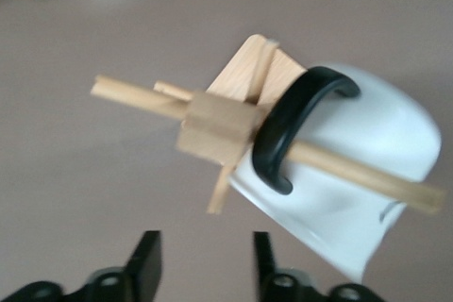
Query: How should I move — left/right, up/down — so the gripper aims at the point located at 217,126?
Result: right by 0.6 cm / up by 6.4 cm
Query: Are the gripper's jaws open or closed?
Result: Open
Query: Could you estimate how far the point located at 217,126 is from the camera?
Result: 14.0 cm
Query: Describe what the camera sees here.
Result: A small cluster of objects lies on a plain greyish-brown surface: light wooden rods and a wooden block, a flat wooden piece, a curved black handle-like part and a smooth white item. The black tips of a gripper show at the bottom edge. The picture is somewhat blurry.
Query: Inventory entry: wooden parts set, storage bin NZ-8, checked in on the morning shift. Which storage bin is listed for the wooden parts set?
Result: The wooden parts set is listed in storage bin NZ-8.
